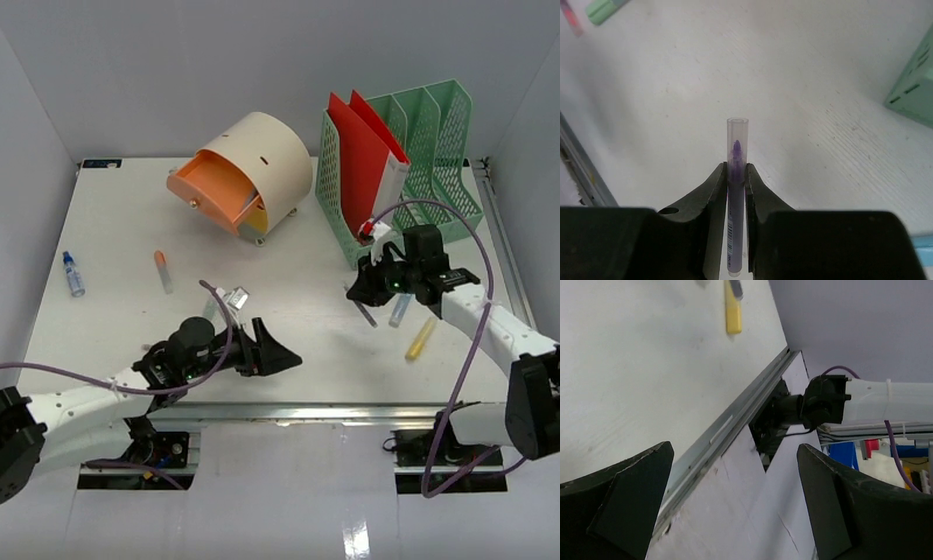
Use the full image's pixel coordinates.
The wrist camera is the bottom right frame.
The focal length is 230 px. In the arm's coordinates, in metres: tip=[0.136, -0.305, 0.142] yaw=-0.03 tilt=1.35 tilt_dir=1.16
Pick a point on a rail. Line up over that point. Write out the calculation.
Rail: pixel (735, 426)
Spot straight below the gripper: (621, 457)
Error right in the picture ≈ 0.190 m
Error up in the picture ≈ 0.068 m
Picture right, in the arm's axes = (cos(yaw), sin(yaw)) = (cos(-0.03), sin(-0.03)) = (1.000, -0.030)
Picture up, in the arm's axes = (-sin(yaw), cos(yaw)) = (0.030, 1.000)
Move = error right × picture right + error up × picture up = 0.190 × (1.000, -0.030) + 0.068 × (0.030, 1.000) = (0.192, 0.062) m
Target = tip + move = (0.136, -0.305) + (0.192, 0.062) = (0.328, -0.243) m
Length of the move = √(0.192² + 0.062²) = 0.202 m
Lined up before moving (within 0.02 m)? 0.202 ≥ 0.02, so no
